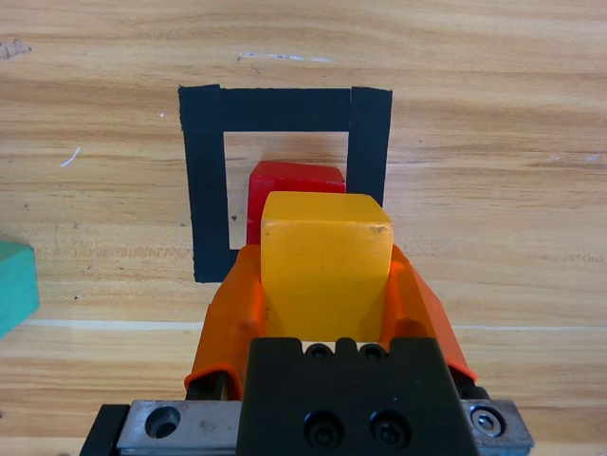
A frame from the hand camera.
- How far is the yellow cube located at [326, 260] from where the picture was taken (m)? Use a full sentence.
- The range from the camera to the yellow cube located at [326, 260] is 0.121 m.
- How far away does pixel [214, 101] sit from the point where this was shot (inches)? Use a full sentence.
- Pixel [214, 101] has a depth from the camera of 7.1 in.
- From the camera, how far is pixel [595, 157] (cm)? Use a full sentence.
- Pixel [595, 157] appears at a camera distance of 18.8 cm.
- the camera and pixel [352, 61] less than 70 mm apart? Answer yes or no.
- No
